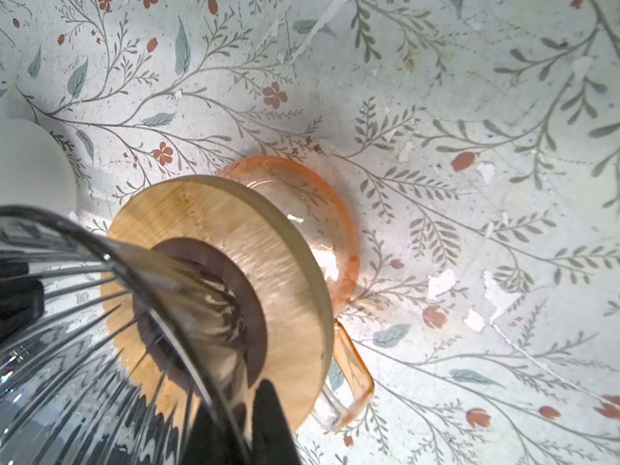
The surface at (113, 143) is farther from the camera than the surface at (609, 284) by 4.9 cm.
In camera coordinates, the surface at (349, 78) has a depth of 19.4 cm.
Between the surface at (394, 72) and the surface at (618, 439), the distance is 19.5 cm.
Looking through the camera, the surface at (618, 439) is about 21.6 cm away.
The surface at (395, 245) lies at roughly 21.5 cm from the camera.
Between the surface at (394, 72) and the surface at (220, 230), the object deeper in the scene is the surface at (394, 72).
